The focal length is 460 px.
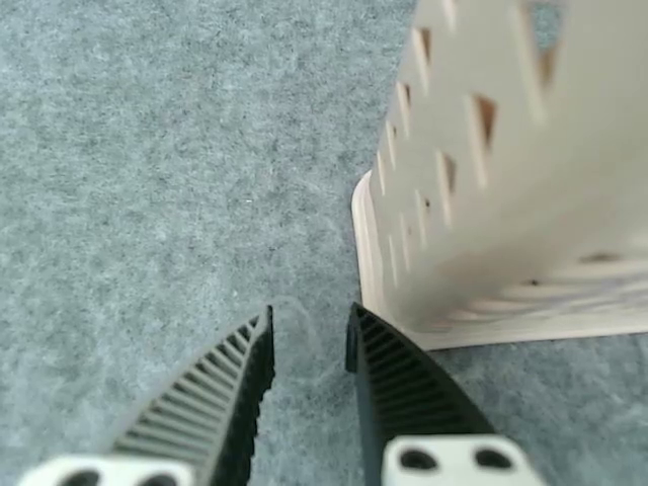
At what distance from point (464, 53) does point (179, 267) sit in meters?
0.120

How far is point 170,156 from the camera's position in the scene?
6.65 inches

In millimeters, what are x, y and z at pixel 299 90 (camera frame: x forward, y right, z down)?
(176, -5, -57)

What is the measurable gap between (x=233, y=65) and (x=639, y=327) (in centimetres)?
17.4

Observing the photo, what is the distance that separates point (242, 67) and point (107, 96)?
52 mm

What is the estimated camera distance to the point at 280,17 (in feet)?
0.604

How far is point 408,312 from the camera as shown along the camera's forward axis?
0.130 m

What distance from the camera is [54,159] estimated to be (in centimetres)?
17.1

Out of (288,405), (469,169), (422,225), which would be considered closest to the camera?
(469,169)

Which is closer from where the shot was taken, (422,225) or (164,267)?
(422,225)

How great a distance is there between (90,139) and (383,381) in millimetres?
140

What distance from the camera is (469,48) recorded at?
65 millimetres

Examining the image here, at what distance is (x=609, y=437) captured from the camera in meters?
0.155

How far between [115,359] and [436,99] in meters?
0.129

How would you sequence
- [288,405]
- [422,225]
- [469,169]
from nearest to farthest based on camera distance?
[469,169]
[422,225]
[288,405]

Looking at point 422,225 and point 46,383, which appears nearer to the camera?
point 422,225

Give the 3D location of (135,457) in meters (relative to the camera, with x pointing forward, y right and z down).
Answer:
(0.075, -0.029, 0.035)

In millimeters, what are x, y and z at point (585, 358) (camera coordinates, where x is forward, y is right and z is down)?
(159, 93, 41)

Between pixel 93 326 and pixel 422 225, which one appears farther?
pixel 93 326

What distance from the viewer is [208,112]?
174mm

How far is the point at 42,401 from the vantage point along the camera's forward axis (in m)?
0.149

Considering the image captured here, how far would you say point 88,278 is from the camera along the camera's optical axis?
16.0 centimetres

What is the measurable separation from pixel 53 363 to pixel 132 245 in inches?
1.81
